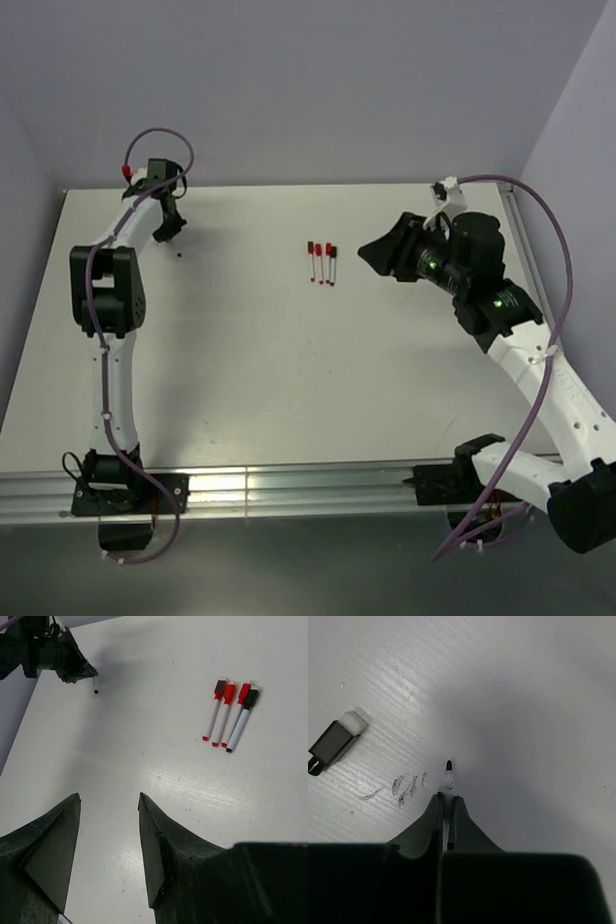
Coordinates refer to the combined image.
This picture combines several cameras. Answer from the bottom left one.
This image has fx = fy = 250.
Q1. How far left/right must the TCP travel to sit in line with the black cap at column 251, row 697? Round it. Tell me briefly.
A1. My estimate is 21 centimeters to the right.

Q2. How deep is the black cap at column 251, row 697 relative to the fingertips, in the gripper's pointing direction? Round it. Tell me briefly.
A2. Close to 25 centimeters.

